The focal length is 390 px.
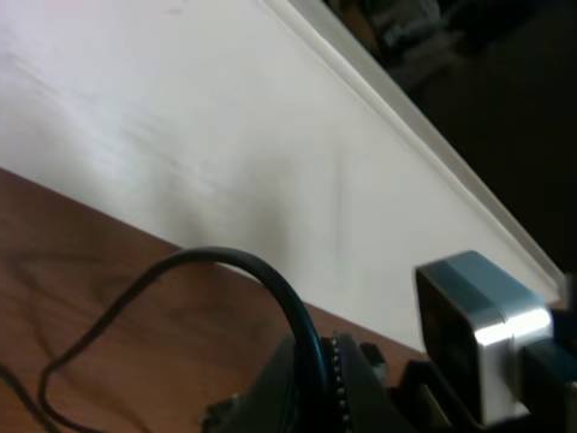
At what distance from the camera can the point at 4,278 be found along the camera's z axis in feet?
1.38

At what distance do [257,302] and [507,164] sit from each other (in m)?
1.19

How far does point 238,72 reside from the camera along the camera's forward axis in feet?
1.28

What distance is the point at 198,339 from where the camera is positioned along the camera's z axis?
1.795ft

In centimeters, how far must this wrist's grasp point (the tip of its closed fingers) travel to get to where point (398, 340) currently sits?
90.5

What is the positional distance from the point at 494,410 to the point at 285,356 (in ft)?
0.26

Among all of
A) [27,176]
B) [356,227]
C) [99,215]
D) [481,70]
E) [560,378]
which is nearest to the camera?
[560,378]

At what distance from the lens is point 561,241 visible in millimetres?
1613

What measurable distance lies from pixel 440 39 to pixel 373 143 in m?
0.95

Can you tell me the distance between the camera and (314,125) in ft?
1.45

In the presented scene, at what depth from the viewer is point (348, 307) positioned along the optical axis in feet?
2.55

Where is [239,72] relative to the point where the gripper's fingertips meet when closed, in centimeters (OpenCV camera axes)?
(-5.4, -17.6, 29.6)

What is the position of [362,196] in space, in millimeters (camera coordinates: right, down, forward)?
(102, -27, 534)

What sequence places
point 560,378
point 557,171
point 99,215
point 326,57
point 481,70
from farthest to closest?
1. point 557,171
2. point 481,70
3. point 99,215
4. point 326,57
5. point 560,378

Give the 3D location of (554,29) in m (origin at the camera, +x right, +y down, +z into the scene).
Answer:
(0.801, -0.564, 1.110)

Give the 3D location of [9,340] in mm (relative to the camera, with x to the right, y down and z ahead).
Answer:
(-271, 121, 396)

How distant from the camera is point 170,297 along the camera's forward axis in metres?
0.55

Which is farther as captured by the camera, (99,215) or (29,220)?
(99,215)

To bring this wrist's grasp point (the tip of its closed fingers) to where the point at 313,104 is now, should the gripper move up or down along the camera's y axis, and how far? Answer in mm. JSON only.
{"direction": "up", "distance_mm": 155}

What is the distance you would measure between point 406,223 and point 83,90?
17.51 inches

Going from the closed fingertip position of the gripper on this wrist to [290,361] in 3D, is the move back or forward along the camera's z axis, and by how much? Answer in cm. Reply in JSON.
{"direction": "back", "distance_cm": 1.8}

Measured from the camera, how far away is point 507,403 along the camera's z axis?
113 mm

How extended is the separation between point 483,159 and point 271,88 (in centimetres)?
124.1

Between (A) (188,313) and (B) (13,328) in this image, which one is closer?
(B) (13,328)

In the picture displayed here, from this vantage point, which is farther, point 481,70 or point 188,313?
point 481,70

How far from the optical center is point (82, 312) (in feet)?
1.50

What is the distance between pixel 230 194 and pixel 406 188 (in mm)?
238
